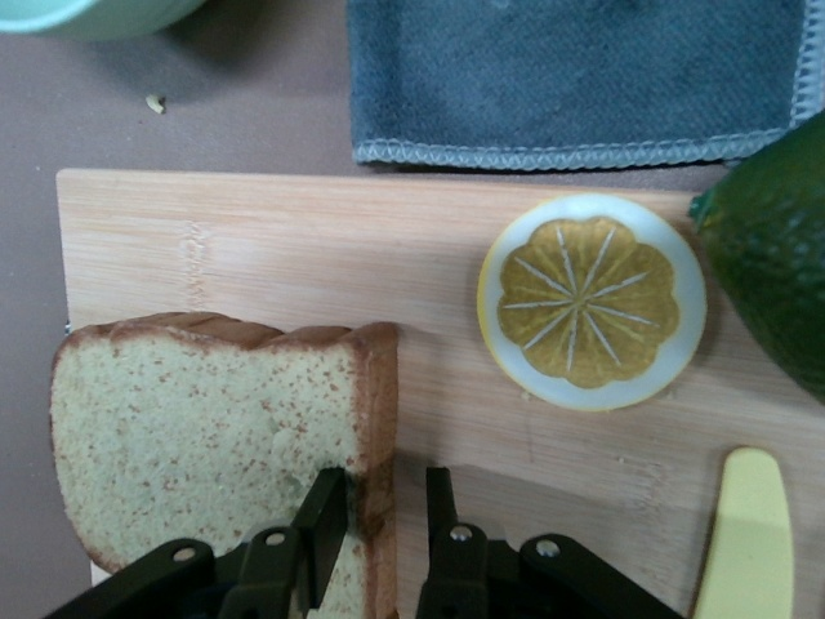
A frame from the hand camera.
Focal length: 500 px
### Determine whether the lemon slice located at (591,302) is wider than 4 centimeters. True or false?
True

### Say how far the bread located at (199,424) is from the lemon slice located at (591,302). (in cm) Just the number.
13.3

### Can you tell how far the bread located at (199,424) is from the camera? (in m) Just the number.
0.170

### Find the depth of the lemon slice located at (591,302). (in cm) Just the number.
13.2

